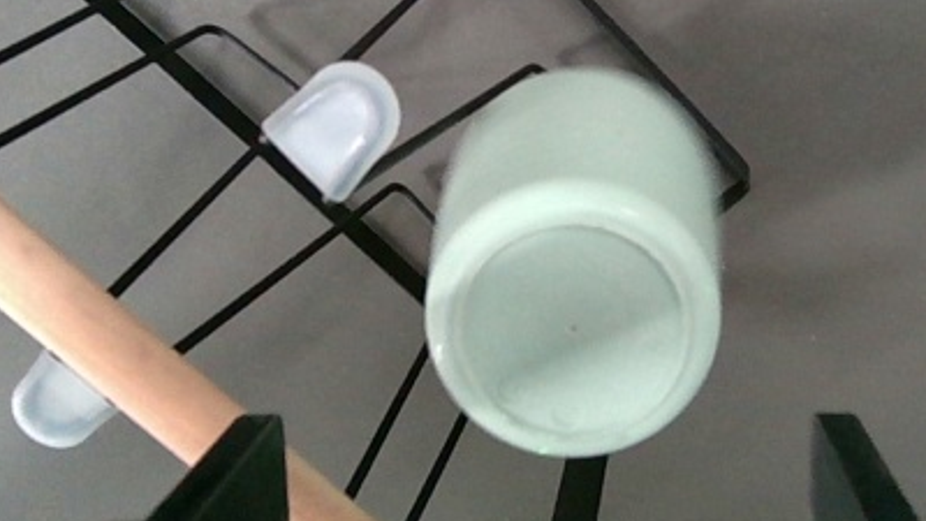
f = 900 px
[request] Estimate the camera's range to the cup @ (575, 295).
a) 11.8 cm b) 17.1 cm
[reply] b
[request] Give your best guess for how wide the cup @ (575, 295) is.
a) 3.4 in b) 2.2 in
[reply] b
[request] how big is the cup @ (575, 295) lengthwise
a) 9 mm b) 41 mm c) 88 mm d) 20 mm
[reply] c
